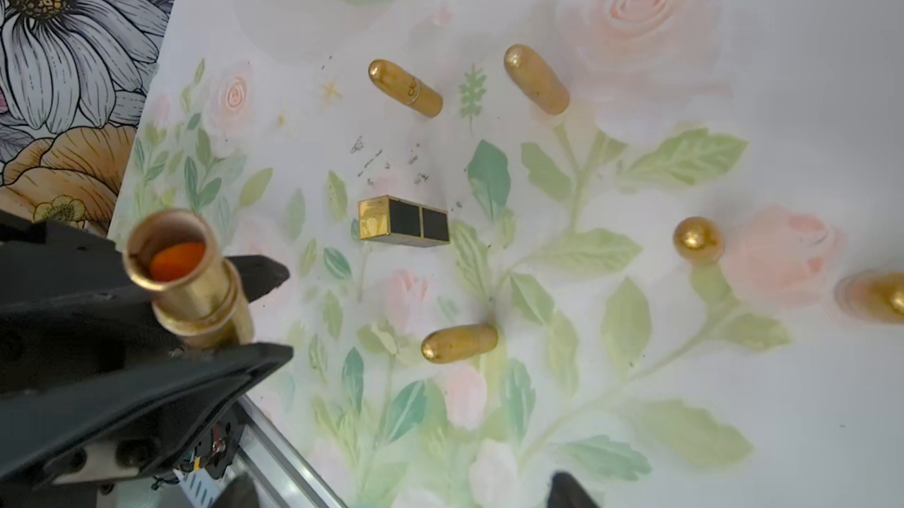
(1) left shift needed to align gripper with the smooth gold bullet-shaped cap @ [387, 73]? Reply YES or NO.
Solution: YES.
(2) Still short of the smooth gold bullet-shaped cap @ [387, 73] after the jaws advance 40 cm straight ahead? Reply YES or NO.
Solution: NO.
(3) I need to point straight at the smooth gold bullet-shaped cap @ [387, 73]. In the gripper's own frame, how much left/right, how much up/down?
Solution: Left by 1.1 cm, up by 3.2 cm.
